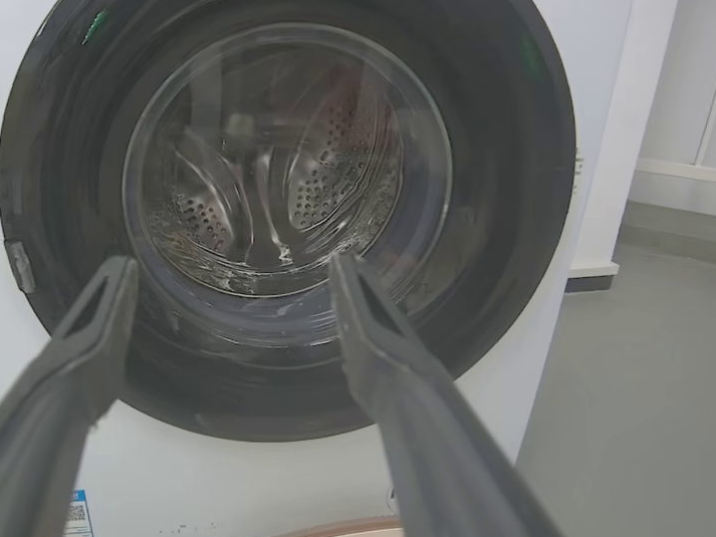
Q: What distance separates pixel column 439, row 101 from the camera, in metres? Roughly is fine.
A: roughly 0.44m
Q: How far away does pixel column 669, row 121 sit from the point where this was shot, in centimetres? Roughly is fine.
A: roughly 179cm
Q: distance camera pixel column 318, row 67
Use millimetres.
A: roughly 427mm
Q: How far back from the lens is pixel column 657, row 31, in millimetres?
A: roughly 1166mm
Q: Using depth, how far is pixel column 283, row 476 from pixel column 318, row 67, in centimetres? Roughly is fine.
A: roughly 46cm
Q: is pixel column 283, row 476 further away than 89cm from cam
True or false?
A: false
